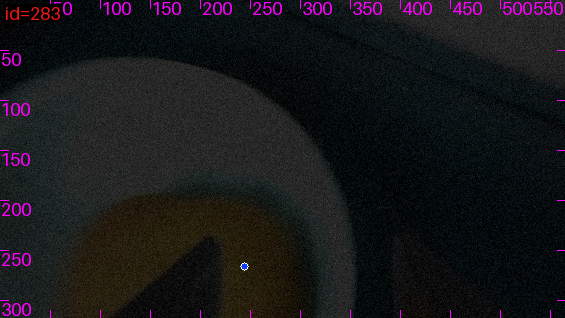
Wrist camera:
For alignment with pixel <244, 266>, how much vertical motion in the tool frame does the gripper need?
Jog 4.5 centimetres down.
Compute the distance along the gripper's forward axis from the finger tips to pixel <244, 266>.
Around 6.2 centimetres to go.
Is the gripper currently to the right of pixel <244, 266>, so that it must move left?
Yes
